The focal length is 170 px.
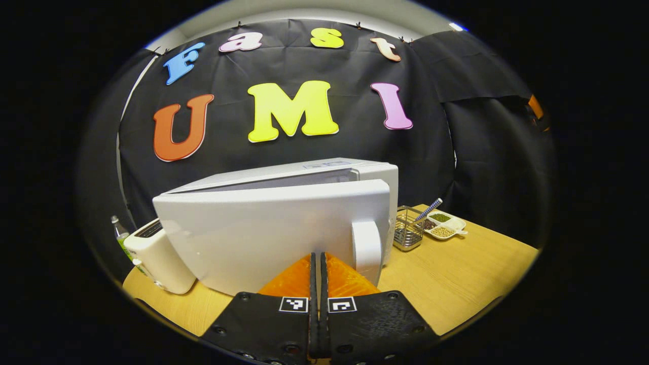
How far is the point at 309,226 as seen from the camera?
0.136 meters

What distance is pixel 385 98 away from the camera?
603mm

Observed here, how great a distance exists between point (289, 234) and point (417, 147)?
2.431 ft

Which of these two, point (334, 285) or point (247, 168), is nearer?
point (334, 285)

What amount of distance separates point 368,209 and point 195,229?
180mm

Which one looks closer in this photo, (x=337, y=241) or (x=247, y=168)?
(x=337, y=241)

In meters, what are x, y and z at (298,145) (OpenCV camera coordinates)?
(-0.092, -0.165, 0.581)

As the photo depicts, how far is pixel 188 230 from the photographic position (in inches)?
5.01

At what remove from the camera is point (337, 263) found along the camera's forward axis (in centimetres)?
11.9

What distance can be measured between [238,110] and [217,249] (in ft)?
1.872

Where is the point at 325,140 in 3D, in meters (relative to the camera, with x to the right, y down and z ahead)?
(0.006, -0.192, 0.599)

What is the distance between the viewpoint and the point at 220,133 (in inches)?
18.82

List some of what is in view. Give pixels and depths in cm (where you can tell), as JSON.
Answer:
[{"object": "white toaster", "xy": [157, 261]}, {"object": "wire basket", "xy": [406, 232]}, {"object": "green bottle", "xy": [120, 238]}, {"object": "counter", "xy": [456, 274]}, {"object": "microwave oven", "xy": [355, 170], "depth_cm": 22.6}]

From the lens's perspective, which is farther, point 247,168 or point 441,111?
point 441,111

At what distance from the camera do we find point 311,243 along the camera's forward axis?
0.460 feet

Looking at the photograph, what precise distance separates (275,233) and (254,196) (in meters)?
0.042

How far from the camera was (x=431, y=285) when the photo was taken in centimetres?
20.2

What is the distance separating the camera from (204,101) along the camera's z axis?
0.423 meters
